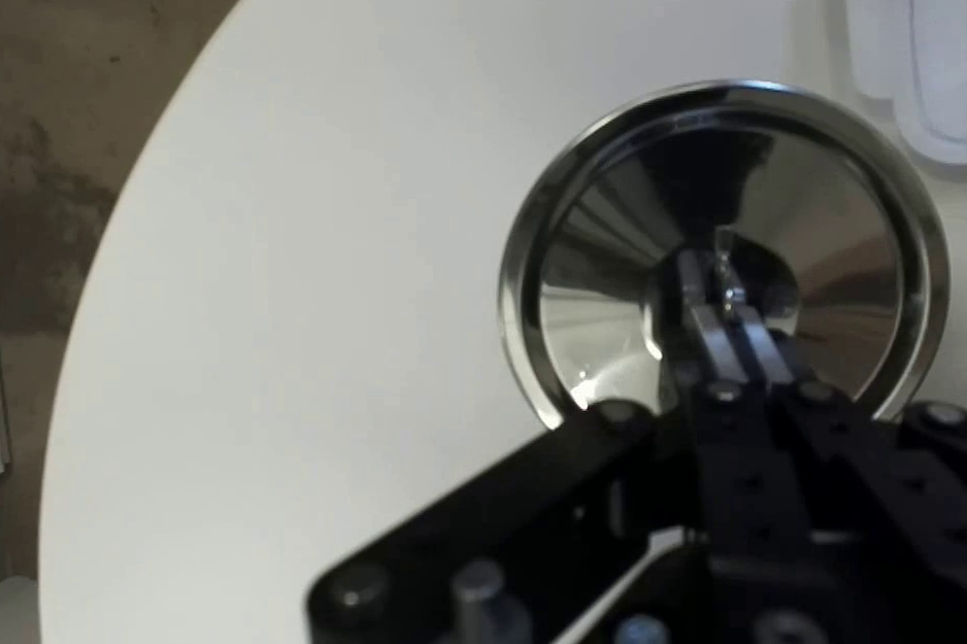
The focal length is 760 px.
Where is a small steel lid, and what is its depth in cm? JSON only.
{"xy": [739, 161], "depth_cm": 17.1}
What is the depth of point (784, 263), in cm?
17.6
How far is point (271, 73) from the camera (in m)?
0.304
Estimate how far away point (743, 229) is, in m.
0.175
